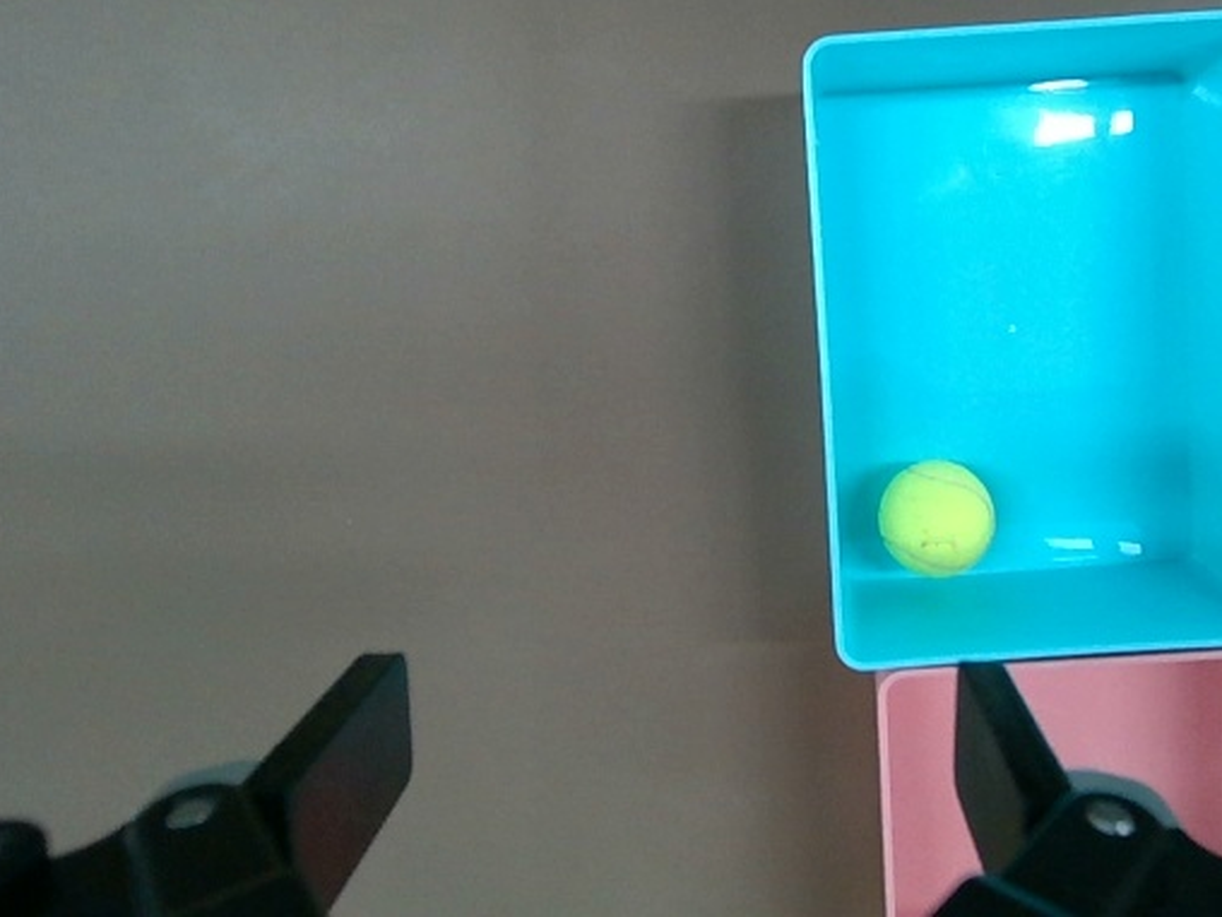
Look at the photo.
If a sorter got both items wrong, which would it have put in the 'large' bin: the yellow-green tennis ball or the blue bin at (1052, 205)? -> The yellow-green tennis ball.
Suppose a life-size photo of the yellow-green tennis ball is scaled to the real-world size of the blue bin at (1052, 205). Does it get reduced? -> No.
